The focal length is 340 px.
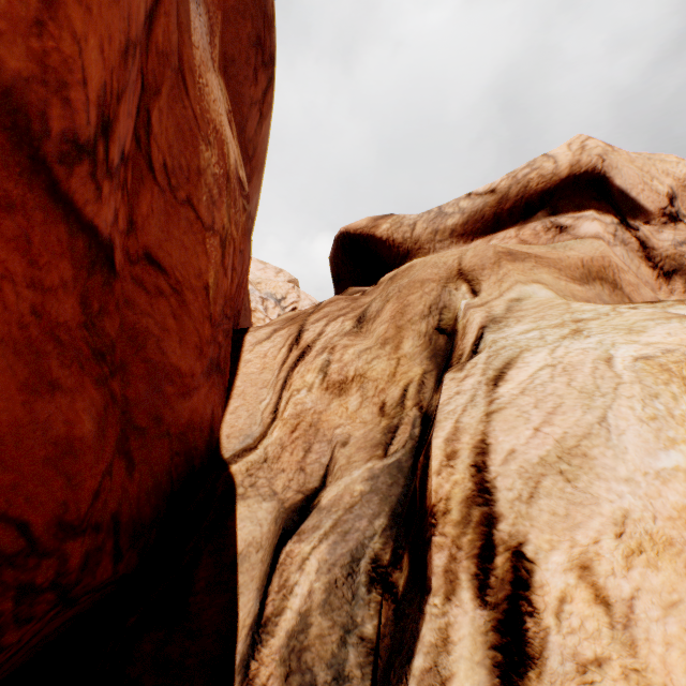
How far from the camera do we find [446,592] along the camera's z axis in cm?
229

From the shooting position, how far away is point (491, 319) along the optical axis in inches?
171

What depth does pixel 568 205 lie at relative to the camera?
7.26m

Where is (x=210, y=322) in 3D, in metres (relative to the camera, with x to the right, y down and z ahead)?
(-1.78, -0.28, 4.61)

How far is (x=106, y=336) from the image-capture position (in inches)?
112

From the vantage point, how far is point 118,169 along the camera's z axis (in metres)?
2.43

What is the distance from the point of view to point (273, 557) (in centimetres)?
391

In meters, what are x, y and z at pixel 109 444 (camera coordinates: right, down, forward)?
(-2.01, 0.87, 2.96)

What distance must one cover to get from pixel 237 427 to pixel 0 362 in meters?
3.85

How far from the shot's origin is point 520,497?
227cm

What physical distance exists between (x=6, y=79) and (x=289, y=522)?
171 inches

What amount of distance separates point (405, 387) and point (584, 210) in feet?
18.9

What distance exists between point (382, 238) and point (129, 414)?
6.50 meters

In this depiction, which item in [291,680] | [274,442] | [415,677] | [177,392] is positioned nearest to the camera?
[415,677]

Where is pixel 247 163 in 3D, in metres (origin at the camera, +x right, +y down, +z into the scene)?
(-2.09, -3.91, 7.46)

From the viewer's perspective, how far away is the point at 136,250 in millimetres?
3178

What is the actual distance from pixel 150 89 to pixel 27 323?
2286 millimetres

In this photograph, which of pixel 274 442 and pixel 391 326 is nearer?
pixel 274 442

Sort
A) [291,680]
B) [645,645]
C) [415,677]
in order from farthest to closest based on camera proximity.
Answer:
[291,680] > [415,677] > [645,645]

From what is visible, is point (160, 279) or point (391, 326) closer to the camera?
point (160, 279)

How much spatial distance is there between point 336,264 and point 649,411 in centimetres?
886

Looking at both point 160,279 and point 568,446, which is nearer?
point 568,446

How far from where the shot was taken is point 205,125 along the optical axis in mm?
4156
